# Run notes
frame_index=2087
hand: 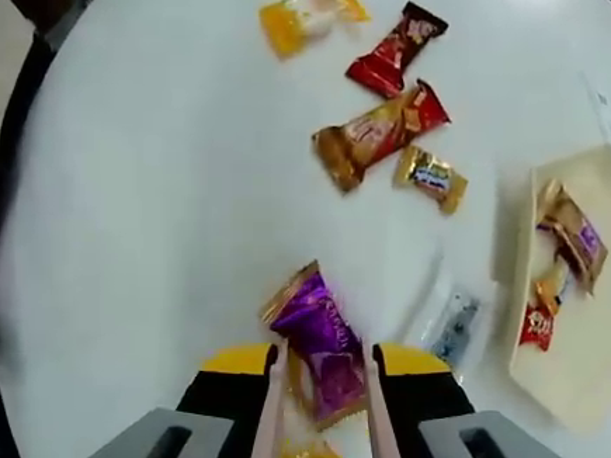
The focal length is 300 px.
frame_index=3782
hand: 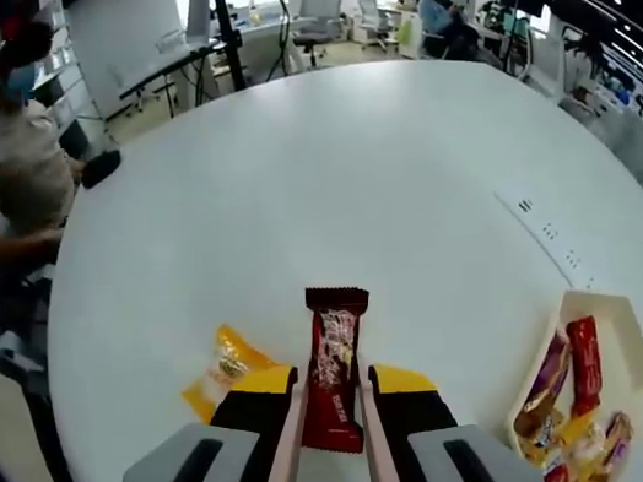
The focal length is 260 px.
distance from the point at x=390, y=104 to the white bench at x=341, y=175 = 19.8 centimeters
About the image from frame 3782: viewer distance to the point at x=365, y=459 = 11.9 centimeters
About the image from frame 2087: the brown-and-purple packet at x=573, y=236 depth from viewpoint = 13.1 centimeters
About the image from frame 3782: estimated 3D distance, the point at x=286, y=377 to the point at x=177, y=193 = 27.0 centimeters
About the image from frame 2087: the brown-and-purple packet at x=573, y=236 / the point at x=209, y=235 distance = 22.2 centimeters
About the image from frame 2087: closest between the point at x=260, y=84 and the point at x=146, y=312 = the point at x=146, y=312
